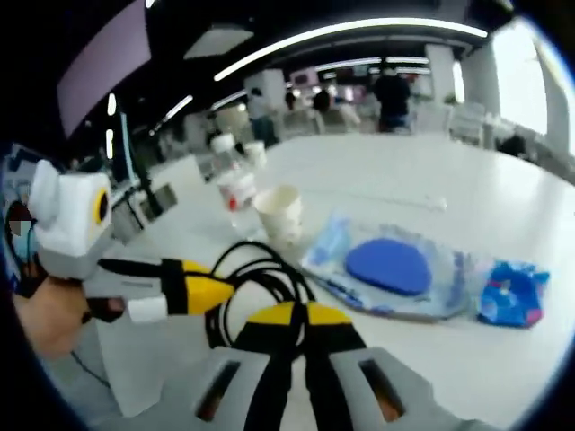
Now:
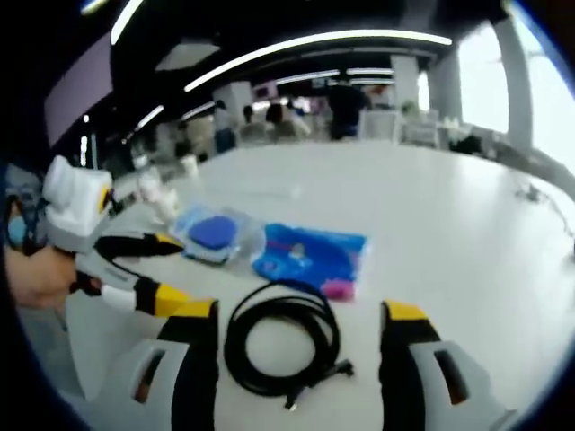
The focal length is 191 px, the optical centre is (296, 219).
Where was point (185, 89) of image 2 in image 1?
[215, 78]
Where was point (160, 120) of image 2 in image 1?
[188, 111]
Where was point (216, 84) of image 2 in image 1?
[247, 73]
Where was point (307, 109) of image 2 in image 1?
[350, 98]
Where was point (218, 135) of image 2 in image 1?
[256, 124]
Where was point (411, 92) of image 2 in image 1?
[448, 83]
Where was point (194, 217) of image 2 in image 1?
[338, 238]
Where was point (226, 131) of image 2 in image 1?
[264, 120]
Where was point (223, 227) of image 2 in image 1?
[408, 259]
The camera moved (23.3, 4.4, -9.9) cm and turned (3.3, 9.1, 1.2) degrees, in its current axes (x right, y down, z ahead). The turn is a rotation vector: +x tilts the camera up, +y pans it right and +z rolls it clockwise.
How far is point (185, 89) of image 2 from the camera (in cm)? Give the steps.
Same point in image 1: (215, 78)
Lens distortion: too large to triangulate
Estimated depth: about 377.2 cm
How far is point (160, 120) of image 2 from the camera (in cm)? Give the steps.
Same point in image 1: (188, 111)
Lens distortion: too large to triangulate
Estimated depth: about 401.5 cm
